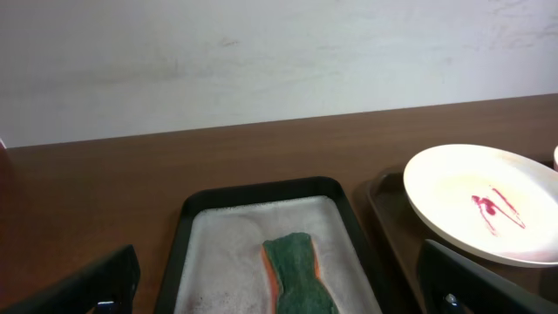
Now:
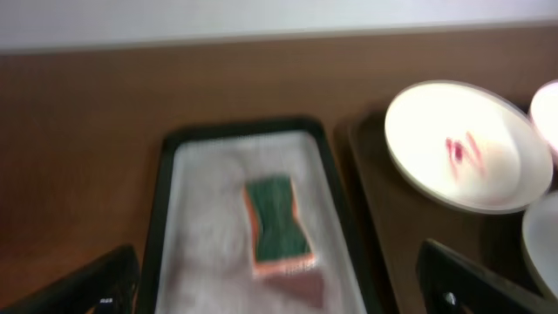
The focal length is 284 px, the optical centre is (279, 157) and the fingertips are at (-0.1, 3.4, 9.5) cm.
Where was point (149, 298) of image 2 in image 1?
out of view
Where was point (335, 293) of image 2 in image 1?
out of view
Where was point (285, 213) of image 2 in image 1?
[308, 273]
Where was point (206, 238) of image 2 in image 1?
[221, 302]
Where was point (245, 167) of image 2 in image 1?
[264, 230]
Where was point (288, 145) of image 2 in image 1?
[307, 207]
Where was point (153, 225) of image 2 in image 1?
[166, 289]
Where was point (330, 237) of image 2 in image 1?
[359, 299]
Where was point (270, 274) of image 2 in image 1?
out of view
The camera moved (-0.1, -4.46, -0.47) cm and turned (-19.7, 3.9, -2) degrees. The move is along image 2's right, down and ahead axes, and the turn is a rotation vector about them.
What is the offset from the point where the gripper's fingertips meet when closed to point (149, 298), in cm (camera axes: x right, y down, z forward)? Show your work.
Same point in image 1: out of view, so can't triangulate
Depth by eye ≈ 24.2 cm
Right of the camera = (x - centre x) × depth / focal length = (149 - 279) × 24.2 / 284 = -11.1 cm
Down from the camera = (y - centre y) × depth / focal length = (298 - 157) × 24.2 / 284 = 12.0 cm
From the fingertips = (right, down, depth) - fingertips = (-11.1, 12.0, 24.2) - (-0.1, 3.4, 9.5) = (-11.0, 8.6, 14.7) cm
Is that point where the fingertips would close? no
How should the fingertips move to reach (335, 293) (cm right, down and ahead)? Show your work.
Same point in image 1: out of view, so can't triangulate
Depth by eye ≈ 24.7 cm
Right of the camera = (x - centre x) × depth / focal length = (335 - 279) × 24.7 / 284 = 4.9 cm
Down from the camera = (y - centre y) × depth / focal length = (293 - 157) × 24.7 / 284 = 11.8 cm
From the fingertips = (right, down, depth) - fingertips = (4.9, 11.8, 24.7) - (-0.1, 3.4, 9.5) = (5.0, 8.4, 15.2) cm
Is that point where the fingertips would close? no
